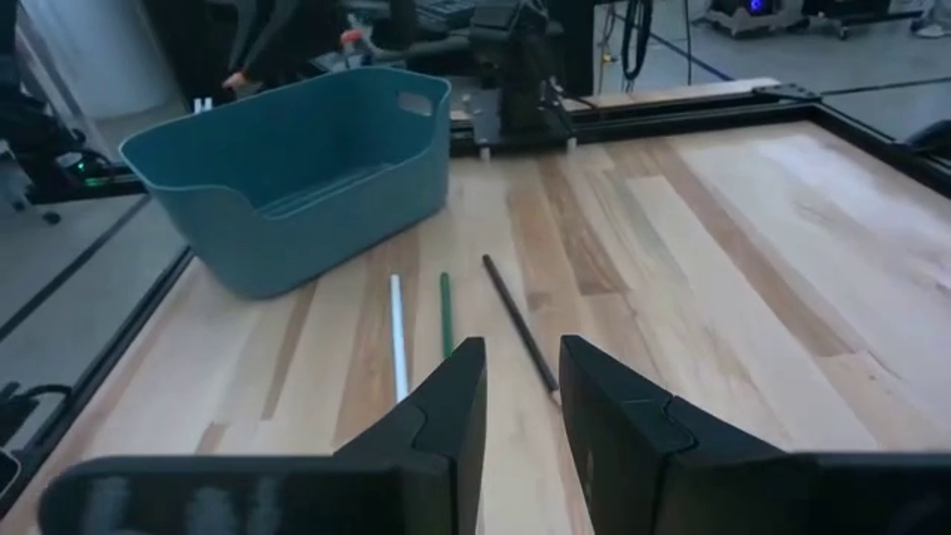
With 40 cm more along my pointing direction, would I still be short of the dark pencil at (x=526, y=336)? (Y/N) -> N
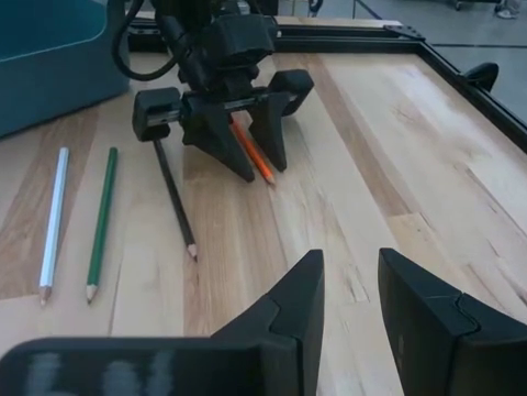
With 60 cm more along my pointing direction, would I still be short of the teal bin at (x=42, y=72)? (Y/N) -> N
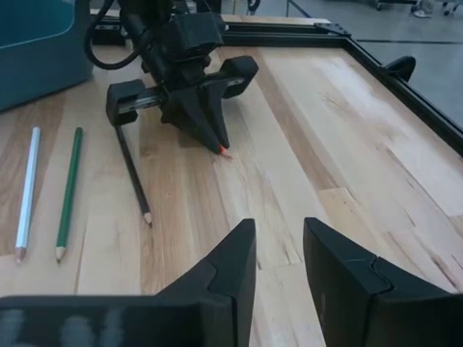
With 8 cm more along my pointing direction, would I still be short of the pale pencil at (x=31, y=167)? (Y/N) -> Y
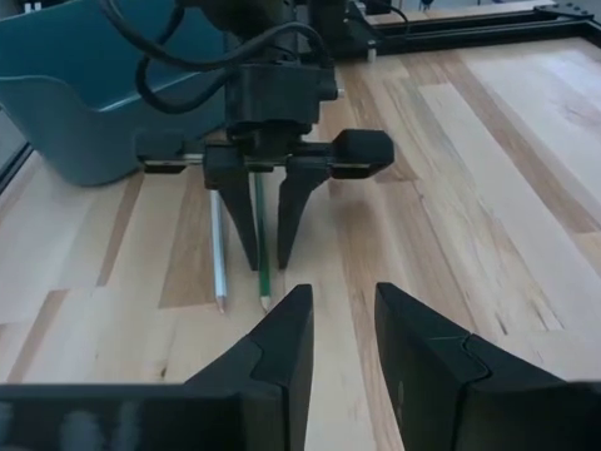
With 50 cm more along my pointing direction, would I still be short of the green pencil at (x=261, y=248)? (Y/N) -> N
